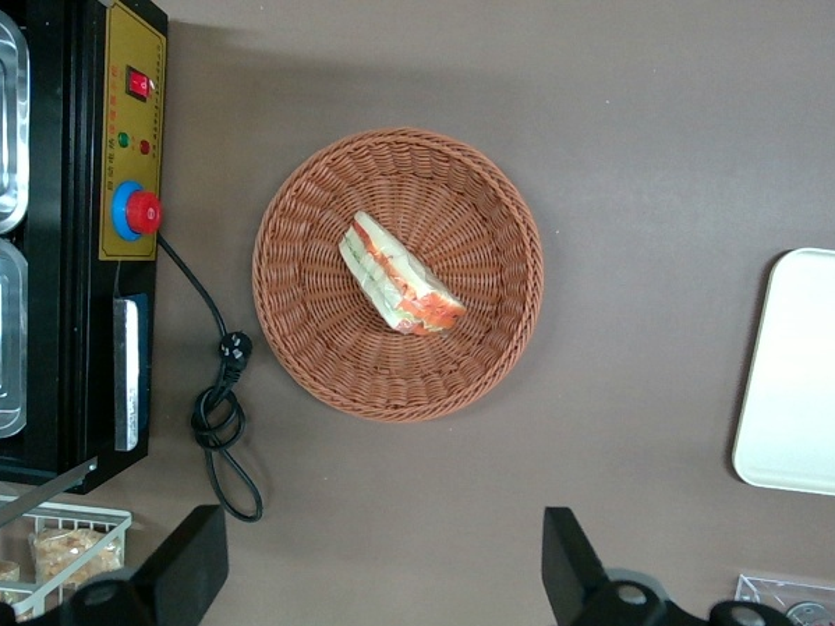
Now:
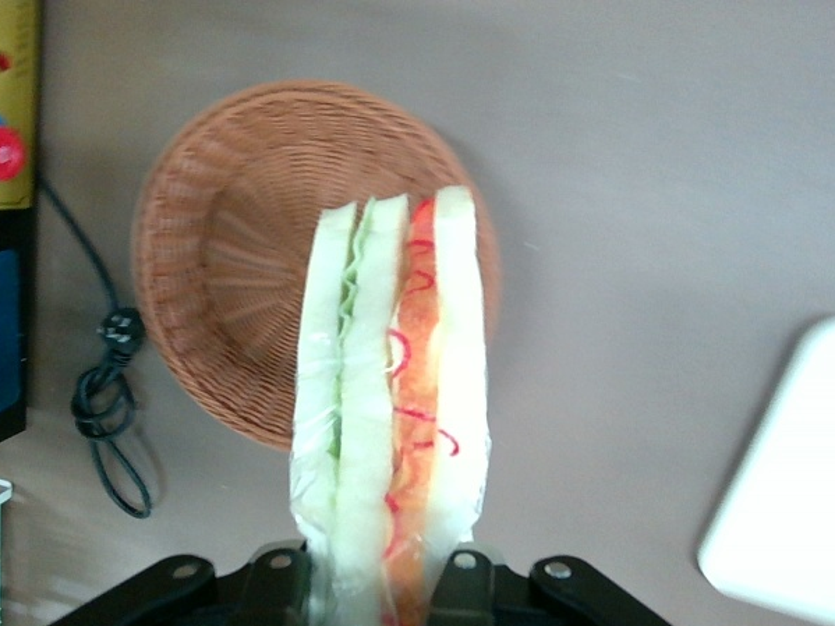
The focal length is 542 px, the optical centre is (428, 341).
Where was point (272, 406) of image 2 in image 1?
[370, 389]
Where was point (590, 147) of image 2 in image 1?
[589, 153]
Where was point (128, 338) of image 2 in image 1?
[241, 354]
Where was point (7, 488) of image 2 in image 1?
[127, 517]
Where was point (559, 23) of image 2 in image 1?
[553, 71]
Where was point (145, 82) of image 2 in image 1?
[245, 152]
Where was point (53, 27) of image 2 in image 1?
[172, 122]
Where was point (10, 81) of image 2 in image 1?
[150, 162]
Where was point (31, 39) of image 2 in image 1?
[160, 132]
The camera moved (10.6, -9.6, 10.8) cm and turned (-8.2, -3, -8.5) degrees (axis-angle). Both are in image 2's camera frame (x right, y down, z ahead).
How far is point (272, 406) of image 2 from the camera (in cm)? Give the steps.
In image 1: (370, 389)
Lens distortion: small
With the camera's turn undone = (370, 389) rotated by (8.2, 3, 8.5) degrees = (398, 305)
Shift in x = 398 − 272 = 126 px
Pixels from centre = 398 − 428 = -30 px
Depth = (focal length × move right − pixels from centre × move ahead) ÷ shift = (542 × 10.6 − (-30) × 10.8) ÷ 126 = (5745.2 − (-324)) ÷ 126 = 6069.2 ÷ 126 = 48.2 cm
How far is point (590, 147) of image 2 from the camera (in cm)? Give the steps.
In image 1: (589, 153)
Lens distortion: small
With the camera's turn undone = (589, 153) rotated by (8.2, 3, 8.5) degrees = (666, 88)
Shift in x = 666 − 590 = 76 px
Pixels from centre = 666 − 428 = 238 px
Depth = (focal length × move right − pixels from centre × move ahead) ÷ shift = (542 × 10.6 − 238 × 10.8) ÷ 76 = (5745.2 − 2570.4) ÷ 76 = 3174.8 ÷ 76 = 41.8 cm
